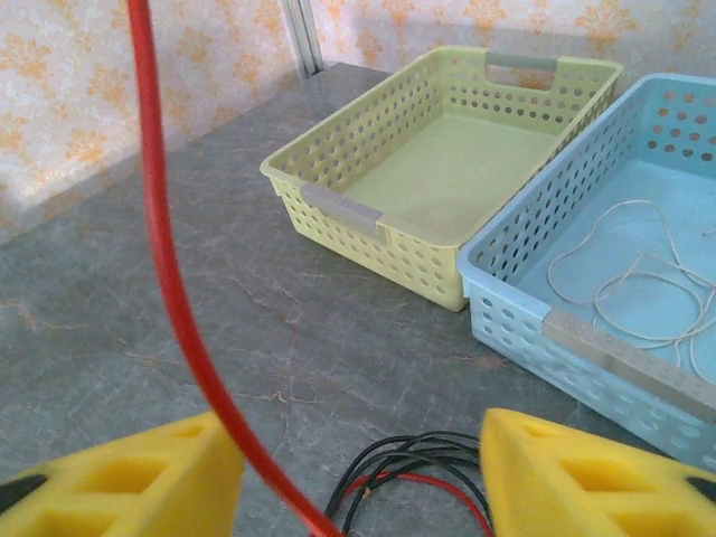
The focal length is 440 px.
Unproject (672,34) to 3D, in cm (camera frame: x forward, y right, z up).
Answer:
(40.8, 29.2, 21.7)

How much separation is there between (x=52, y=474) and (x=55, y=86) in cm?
67.2

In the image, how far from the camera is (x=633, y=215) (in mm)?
374

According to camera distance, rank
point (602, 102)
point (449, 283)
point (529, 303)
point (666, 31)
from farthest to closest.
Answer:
point (666, 31) → point (602, 102) → point (449, 283) → point (529, 303)

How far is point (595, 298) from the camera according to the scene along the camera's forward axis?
320mm

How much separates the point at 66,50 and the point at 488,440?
27.53 inches

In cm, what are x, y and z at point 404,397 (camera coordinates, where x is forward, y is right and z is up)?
(29.8, 2.9, -9.0)

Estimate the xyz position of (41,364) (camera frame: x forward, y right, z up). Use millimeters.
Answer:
(379, -281, -87)

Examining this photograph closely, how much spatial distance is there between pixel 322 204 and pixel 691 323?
0.273 metres

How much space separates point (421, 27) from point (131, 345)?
53.8 cm

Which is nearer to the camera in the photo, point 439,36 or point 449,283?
point 449,283

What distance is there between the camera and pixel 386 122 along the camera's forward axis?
19.10 inches

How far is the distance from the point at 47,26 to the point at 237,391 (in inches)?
21.03

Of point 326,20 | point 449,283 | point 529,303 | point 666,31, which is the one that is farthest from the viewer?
point 326,20

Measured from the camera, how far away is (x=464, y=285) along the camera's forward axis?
0.908ft

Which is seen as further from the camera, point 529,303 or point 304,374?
point 304,374

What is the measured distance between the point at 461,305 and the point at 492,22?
1.273 ft

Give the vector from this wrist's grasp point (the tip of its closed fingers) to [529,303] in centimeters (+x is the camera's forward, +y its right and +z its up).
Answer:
(13.9, 8.8, 1.5)

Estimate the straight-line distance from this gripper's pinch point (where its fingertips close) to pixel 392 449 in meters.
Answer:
0.199

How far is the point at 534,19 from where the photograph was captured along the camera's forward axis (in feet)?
1.605

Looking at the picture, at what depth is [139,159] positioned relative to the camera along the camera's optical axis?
2.224ft

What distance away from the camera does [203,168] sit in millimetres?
579

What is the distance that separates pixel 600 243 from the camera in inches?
14.11

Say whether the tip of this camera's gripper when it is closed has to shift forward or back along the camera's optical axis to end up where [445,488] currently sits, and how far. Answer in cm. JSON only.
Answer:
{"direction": "forward", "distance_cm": 15.7}

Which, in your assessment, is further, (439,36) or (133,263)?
(439,36)

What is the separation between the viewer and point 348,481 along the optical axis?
260mm

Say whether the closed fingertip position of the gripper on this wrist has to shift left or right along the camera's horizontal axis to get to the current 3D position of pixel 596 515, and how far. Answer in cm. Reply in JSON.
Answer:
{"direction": "right", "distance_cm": 3.0}
